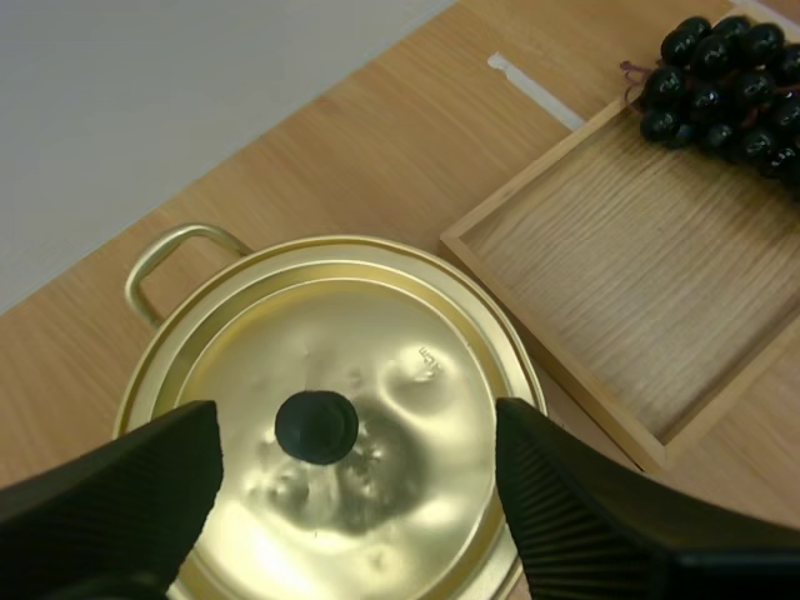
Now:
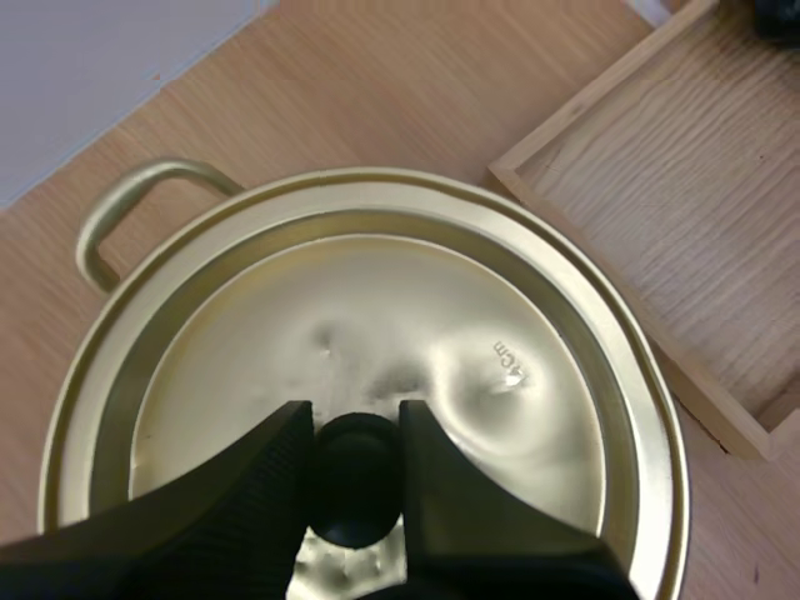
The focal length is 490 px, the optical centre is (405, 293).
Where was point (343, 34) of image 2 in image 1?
[335, 140]
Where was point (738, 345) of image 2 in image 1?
[644, 378]
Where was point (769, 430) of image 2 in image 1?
[664, 444]
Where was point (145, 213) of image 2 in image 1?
[174, 271]
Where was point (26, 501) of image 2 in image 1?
hidden
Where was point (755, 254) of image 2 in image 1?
[656, 304]
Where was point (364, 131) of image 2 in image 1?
[347, 211]
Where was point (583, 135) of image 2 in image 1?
[516, 213]
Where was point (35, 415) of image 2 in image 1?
[70, 430]
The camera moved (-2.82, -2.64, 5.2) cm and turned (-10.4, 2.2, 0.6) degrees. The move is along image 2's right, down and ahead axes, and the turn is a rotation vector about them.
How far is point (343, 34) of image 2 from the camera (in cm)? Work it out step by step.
Same point in image 1: (335, 140)
Lens distortion: small
Without the rotation = (335, 140) rotated by (10.4, -2.2, -0.6) degrees = (307, 35)
Parallax in x = 307 - 343 = -36 px
Pixels from centre = 307 - 405 = -98 px
Depth = (focal length * move right - pixels from centre * move ahead) / parallax = (490 * (-2.82) - (-98) * 5.2) / (-36) = (-1381.8 - (-509.6)) / (-36) = -872.2 / (-36) = 24.2 cm
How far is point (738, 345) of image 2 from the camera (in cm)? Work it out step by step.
Same point in image 1: (644, 378)
Lens distortion: small
Without the rotation = (644, 378) rotated by (10.4, -2.2, -0.6) degrees = (618, 285)
Parallax in x = 618 - 738 = -120 px
Pixels from centre = 618 - 405 = 213 px
Depth = (focal length * move right - pixels from centre * move ahead) / parallax = (490 * (-2.82) - 213 * 5.2) / (-120) = (-1381.8 - 1107.6) / (-120) = -2489.4 / (-120) = 20.7 cm
